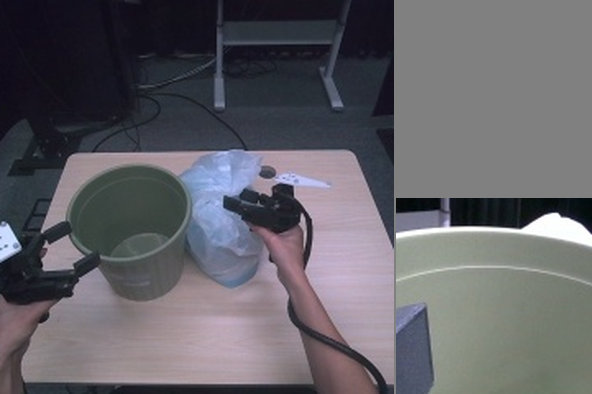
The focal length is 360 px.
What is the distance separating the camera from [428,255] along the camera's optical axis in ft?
0.83

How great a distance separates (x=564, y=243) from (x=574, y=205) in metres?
1.64

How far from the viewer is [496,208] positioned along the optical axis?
268.1cm

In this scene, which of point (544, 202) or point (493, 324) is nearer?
point (493, 324)

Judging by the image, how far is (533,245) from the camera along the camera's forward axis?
26.0 centimetres

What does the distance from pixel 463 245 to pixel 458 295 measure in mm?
35

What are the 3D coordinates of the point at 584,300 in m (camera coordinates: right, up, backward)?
(0.063, -0.003, -0.246)

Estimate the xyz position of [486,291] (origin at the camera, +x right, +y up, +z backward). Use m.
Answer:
(-0.004, 0.003, -0.265)

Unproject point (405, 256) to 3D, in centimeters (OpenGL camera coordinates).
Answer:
(-5.6, 2.5, -24.7)

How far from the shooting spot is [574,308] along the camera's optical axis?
25.0 centimetres

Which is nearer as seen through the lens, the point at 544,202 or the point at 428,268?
the point at 428,268

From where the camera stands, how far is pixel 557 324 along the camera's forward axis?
0.842ft

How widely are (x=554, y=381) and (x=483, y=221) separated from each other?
8.225 feet

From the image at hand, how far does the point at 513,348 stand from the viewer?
268 millimetres

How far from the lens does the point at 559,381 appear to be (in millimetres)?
256

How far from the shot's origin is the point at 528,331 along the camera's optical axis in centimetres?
26.5

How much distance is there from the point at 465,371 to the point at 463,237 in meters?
0.10

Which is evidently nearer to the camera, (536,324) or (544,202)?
(536,324)

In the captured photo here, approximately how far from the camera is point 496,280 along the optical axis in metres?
0.27

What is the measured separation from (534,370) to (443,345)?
0.07 m

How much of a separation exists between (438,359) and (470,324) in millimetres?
32
